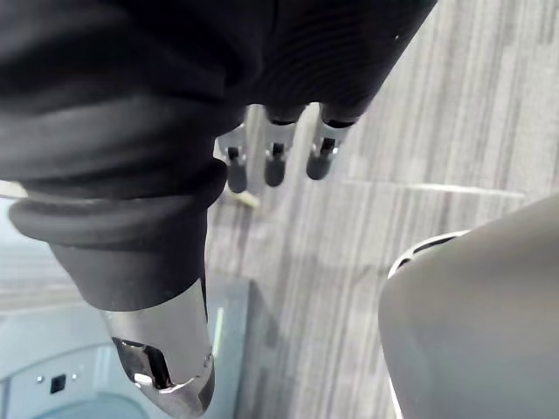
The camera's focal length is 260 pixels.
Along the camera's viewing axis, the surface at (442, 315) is 12.7 cm out.
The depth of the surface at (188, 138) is 5.2 cm.
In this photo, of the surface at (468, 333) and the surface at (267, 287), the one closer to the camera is the surface at (468, 333).
